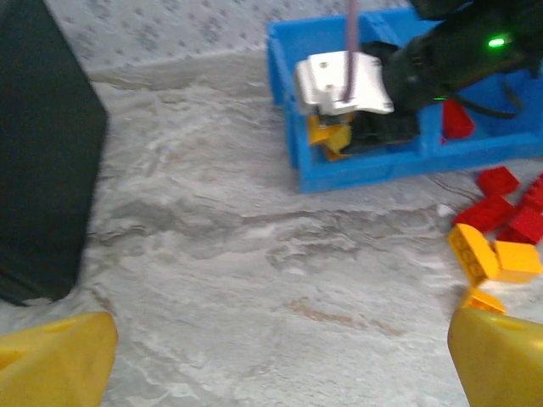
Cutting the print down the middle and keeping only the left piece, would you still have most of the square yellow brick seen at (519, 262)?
no

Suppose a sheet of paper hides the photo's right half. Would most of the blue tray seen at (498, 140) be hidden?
yes

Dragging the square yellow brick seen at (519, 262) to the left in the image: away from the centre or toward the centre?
toward the centre

